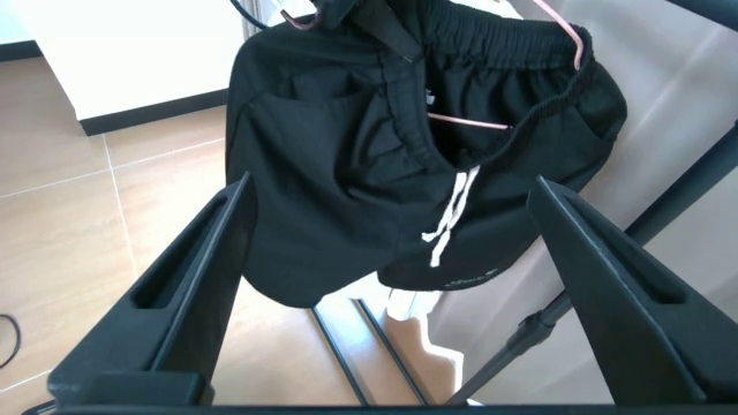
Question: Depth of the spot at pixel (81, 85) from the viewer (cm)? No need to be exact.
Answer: around 167 centimetres

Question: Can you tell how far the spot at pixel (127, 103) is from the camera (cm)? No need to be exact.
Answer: around 182 centimetres

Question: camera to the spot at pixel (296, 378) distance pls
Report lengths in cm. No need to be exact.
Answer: around 118 centimetres

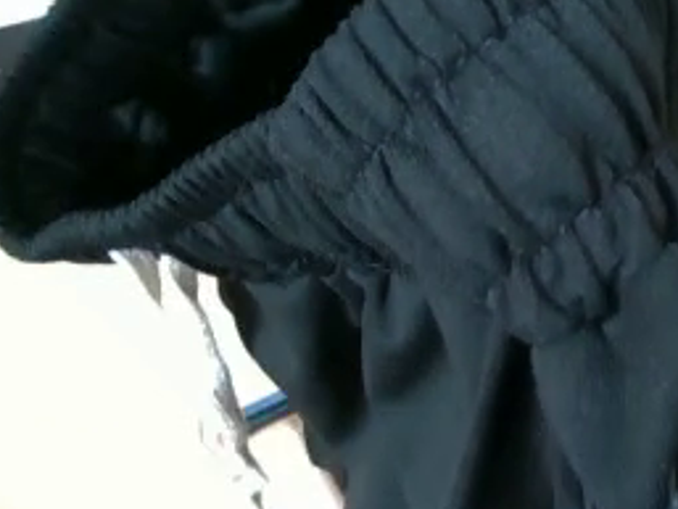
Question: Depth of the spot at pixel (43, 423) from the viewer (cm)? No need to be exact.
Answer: around 150 centimetres

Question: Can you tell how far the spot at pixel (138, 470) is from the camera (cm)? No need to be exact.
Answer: around 145 centimetres

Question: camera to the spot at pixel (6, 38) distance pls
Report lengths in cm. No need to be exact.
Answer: around 206 centimetres

